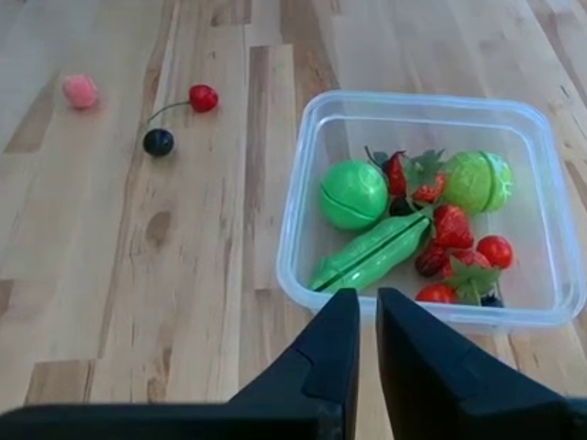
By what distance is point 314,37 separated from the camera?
0.55m

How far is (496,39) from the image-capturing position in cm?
53.1

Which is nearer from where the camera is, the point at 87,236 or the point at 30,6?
the point at 87,236

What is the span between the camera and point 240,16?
583 millimetres

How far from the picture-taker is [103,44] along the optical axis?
563mm

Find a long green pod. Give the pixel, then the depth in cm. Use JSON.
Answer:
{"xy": [371, 250], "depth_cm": 33.4}

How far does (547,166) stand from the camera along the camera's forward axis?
0.34 m

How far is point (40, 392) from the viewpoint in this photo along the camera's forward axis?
0.32 m

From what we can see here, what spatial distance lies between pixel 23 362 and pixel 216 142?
24.4 cm

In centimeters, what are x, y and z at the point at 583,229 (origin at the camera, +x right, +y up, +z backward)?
(24.5, -0.8, -37.2)

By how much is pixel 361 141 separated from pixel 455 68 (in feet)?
0.57

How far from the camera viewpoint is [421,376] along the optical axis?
6.8cm

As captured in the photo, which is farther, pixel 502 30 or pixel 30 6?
pixel 30 6

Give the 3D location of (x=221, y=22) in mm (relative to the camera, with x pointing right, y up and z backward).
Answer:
(-88, 244, -577)

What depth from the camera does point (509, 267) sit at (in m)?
0.35

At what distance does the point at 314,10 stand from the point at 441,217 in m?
0.36

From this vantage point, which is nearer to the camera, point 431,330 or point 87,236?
point 431,330

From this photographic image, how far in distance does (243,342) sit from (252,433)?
1.015 ft
